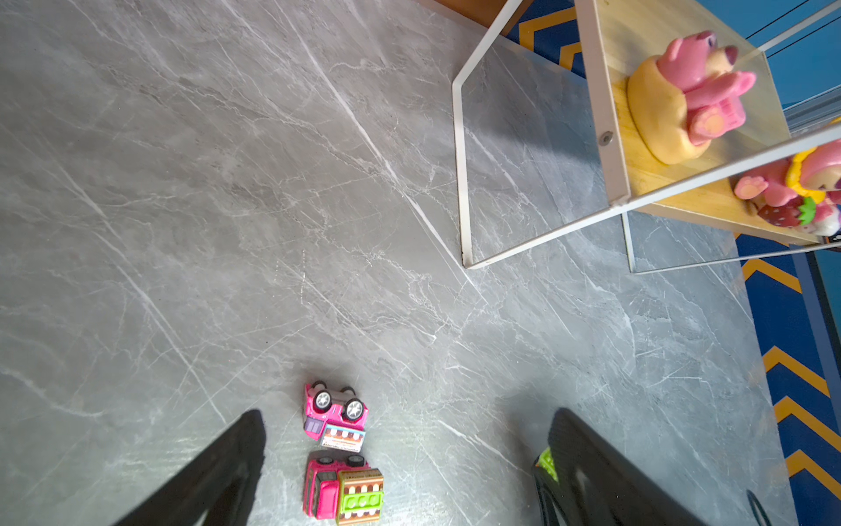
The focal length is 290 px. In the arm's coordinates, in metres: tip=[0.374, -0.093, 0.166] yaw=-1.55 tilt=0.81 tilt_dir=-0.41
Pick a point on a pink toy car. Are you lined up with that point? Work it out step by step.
Pink toy car: at (334, 410)
Where the gripper would land if lowered vertically: (326, 375)
Gap right in the picture ≈ 0.002 m
Gap up in the picture ≈ -0.018 m
Picture right, in the arm's axes = (cos(yaw), sin(yaw)) = (cos(-1.55), sin(-1.55)) = (0.021, -1.000)
Picture up, in the arm's axes = (-sin(yaw), cos(yaw)) = (1.000, 0.021)
Move = gap right * picture right + gap up * picture up = 0.002 * (0.021, -1.000) + (-0.018) * (1.000, 0.021) = (-0.018, -0.002) m
Goal = tip + move = (0.374, -0.093) + (-0.018, -0.002) = (0.356, -0.095) m
Length of the move = sqrt((-0.018)^2 + (-0.002)^2) = 0.018 m
Lined up (within 0.02 m)? 0.018 < 0.02, so yes
